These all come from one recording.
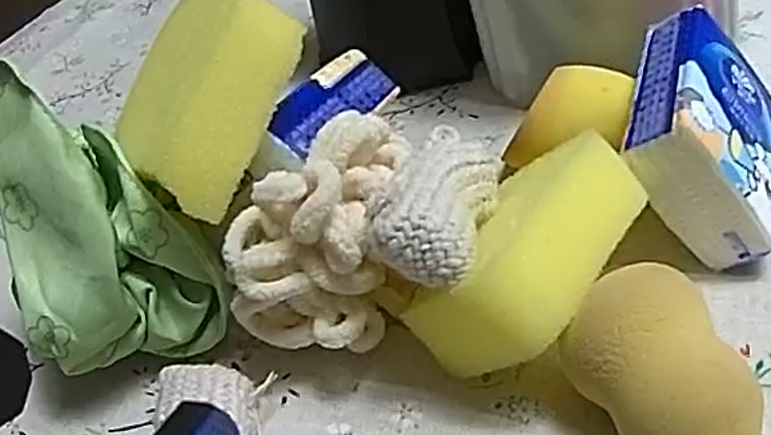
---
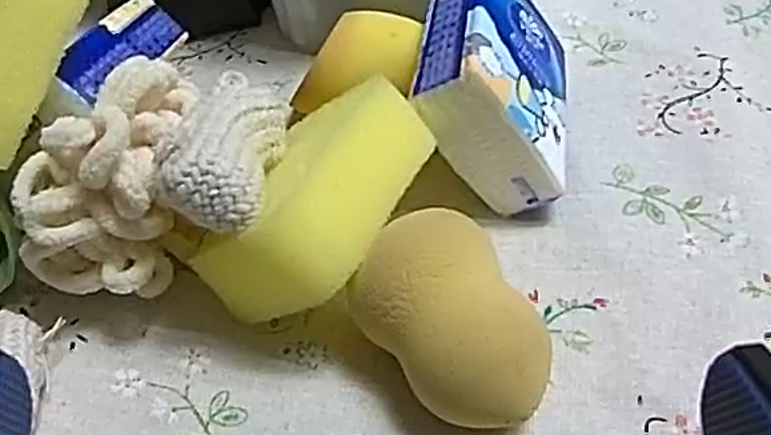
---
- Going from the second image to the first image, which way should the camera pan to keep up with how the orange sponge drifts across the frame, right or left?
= right
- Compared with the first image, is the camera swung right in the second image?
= yes
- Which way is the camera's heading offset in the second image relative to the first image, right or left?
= right
